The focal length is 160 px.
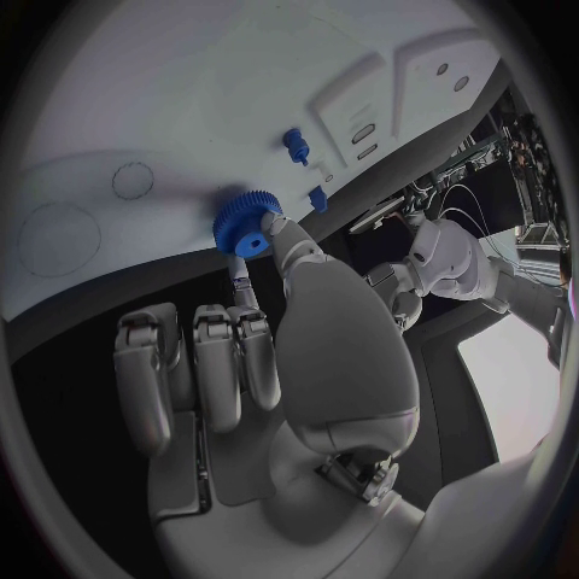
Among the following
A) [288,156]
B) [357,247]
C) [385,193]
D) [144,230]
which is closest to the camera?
[144,230]

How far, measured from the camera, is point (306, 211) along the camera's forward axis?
0.258m

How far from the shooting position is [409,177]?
0.351 metres

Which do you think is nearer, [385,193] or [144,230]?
[144,230]

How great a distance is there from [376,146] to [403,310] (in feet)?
0.580

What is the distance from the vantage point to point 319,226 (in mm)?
418

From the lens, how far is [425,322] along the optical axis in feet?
7.590

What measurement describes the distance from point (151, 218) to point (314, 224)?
1.145 ft

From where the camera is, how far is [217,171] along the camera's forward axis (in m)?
0.090

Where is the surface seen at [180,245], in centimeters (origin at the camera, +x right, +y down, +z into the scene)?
(-10.4, -3.5, 13.8)

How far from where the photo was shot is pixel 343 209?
371mm

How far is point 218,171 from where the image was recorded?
0.298 ft

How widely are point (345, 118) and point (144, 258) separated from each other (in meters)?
0.189

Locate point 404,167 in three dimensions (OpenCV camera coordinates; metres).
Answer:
(0.258, -0.212, 0.254)

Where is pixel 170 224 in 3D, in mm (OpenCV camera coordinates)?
(-90, -41, 105)

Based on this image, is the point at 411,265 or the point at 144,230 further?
the point at 411,265

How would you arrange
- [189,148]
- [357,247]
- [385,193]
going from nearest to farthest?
[189,148] → [385,193] → [357,247]

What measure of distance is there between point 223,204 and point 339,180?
0.530ft

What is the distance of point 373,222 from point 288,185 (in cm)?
196.0

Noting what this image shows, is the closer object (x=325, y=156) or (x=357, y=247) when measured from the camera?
(x=325, y=156)

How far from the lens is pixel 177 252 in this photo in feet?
0.482

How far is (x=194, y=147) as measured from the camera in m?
0.064
